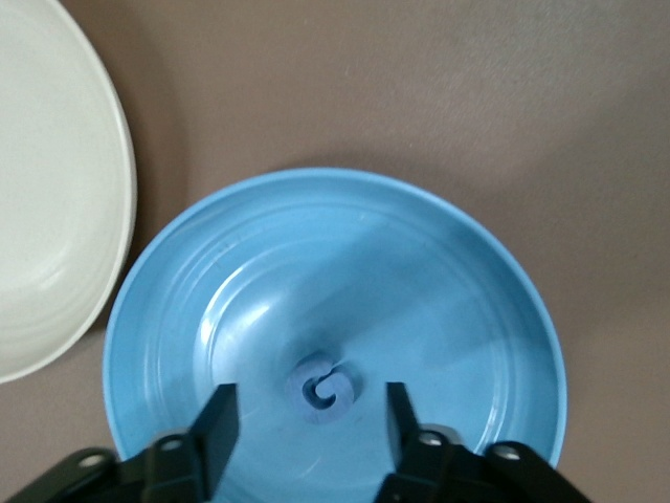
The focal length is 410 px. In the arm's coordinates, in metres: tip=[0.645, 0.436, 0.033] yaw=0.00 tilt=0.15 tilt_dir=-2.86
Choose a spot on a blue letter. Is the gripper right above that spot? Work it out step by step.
Blue letter: at (325, 388)
Where the gripper would land: (319, 377)
Gap right in the image ≈ 0.003 m
Gap up in the image ≈ -0.004 m
Image right, in the arm's axes = (cos(yaw), sin(yaw)) = (cos(0.00), sin(0.00)) = (1.000, 0.000)
Image up, in the arm's axes = (-sin(yaw), cos(yaw)) = (0.000, 1.000)
Move = gap right × image right + gap up × image up = 0.003 × (1.000, 0.000) + (-0.004) × (0.000, 1.000) = (0.003, -0.004) m
Target = tip + move = (0.645, 0.436) + (0.003, -0.004) = (0.648, 0.432) m
Distance to move = √(0.003² + (-0.004)²) = 0.005 m
Lined up (within 0.02 m)? 0.005 < 0.02, so yes
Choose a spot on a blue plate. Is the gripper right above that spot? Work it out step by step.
Blue plate: at (461, 274)
Where the gripper would land: (319, 377)
Gap right in the image ≈ 0.062 m
Gap up in the image ≈ 0.048 m
Image right, in the arm's axes = (cos(yaw), sin(yaw)) = (cos(0.00), sin(0.00)) = (1.000, 0.000)
Image up, in the arm's axes = (-sin(yaw), cos(yaw)) = (0.000, 1.000)
Move = gap right × image right + gap up × image up = 0.062 × (1.000, 0.000) + 0.048 × (0.000, 1.000) = (0.062, 0.048) m
Target = tip + move = (0.645, 0.436) + (0.062, 0.048) = (0.707, 0.484) m
Distance to move = √(0.062² + 0.048²) = 0.078 m
Lined up (within 0.02 m)? 0.078 ≥ 0.02, so no
